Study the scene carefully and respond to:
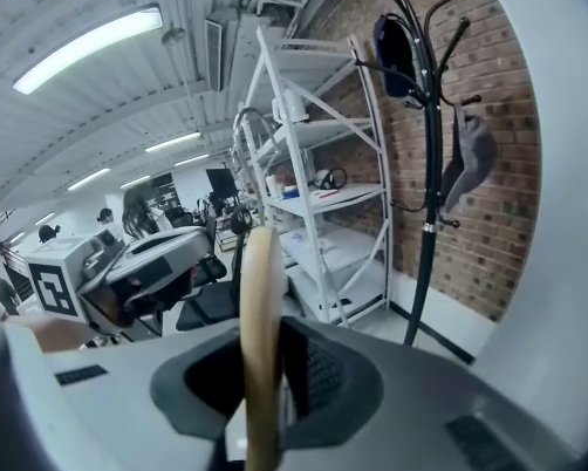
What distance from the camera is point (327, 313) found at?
1.129 metres

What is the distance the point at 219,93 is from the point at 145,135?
1.884 meters

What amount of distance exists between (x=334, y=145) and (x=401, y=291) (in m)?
1.316

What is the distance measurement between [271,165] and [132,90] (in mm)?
2103

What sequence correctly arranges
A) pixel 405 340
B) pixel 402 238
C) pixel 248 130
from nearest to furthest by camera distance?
1. pixel 405 340
2. pixel 402 238
3. pixel 248 130

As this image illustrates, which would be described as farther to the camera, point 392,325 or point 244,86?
point 244,86

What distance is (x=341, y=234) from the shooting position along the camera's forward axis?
59.86 inches

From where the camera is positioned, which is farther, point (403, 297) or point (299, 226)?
point (299, 226)

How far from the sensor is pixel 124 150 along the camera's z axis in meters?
2.741

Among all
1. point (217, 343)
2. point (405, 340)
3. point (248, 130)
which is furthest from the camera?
point (248, 130)

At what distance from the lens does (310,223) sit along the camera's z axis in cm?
88.9

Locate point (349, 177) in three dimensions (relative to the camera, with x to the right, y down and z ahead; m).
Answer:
(0.478, -0.487, 1.440)

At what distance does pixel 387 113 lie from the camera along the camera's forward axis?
2.945ft

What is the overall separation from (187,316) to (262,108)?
1779 mm

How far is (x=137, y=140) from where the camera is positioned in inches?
102.86

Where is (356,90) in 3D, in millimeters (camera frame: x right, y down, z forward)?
(459, -994, 996)

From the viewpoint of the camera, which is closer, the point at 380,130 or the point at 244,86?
the point at 380,130

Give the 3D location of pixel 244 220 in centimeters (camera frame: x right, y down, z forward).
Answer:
(-33.8, -9.9, 117.1)

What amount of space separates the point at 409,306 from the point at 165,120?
440.2 cm

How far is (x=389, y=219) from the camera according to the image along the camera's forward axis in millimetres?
1103

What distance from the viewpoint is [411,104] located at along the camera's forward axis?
438 mm

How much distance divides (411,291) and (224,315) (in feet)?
4.346

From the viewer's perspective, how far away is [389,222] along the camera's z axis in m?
1.108
